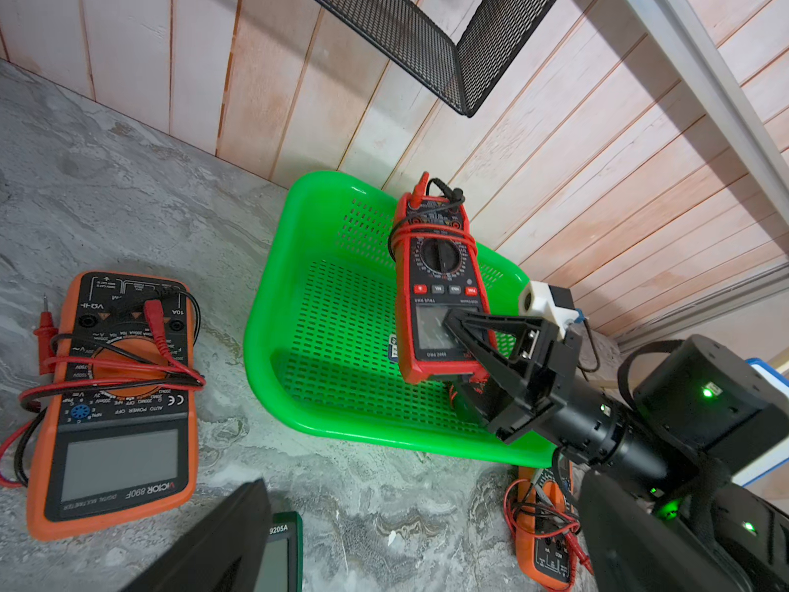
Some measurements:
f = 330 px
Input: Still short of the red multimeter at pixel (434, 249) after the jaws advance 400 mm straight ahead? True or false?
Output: false
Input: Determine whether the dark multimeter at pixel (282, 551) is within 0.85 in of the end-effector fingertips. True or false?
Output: false
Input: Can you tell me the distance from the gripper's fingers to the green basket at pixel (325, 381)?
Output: 283 mm
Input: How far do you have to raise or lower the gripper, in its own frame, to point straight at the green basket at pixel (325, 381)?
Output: 143 mm down
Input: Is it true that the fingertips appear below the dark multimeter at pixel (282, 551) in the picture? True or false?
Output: false
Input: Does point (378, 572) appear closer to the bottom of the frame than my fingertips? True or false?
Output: true
